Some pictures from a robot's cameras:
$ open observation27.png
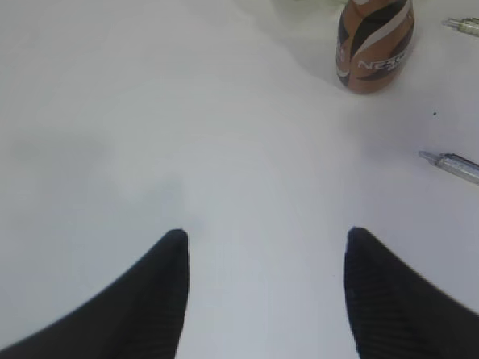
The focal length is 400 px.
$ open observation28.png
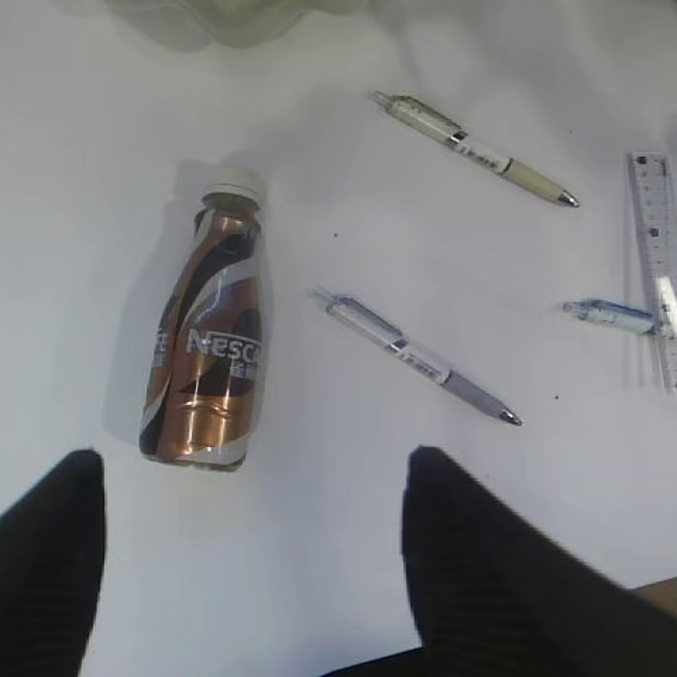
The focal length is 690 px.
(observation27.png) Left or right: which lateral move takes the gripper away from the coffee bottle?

left

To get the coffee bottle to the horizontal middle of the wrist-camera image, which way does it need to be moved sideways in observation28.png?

right

